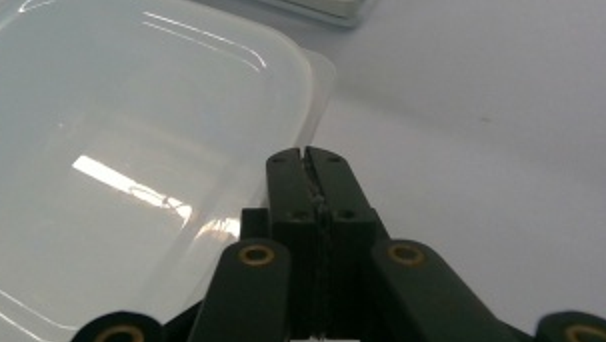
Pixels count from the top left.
Under 2.7 in from the camera, pixel (x=583, y=307)? (Y/N)

N.

How far is pixel (x=505, y=273) from me, looking through this camera? A rough figure will do.

6 in.

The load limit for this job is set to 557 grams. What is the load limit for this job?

557 grams

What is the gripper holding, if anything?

Nothing

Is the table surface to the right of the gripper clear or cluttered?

Mostly clear

At what distance from the camera does pixel (x=59, y=307) appear? A rough figure will do.

6 in.

From this vantage point, how far off is the glossy white container at (x=73, y=181)? A rough figure will do.

7 in.

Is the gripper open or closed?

The gripper is closed.

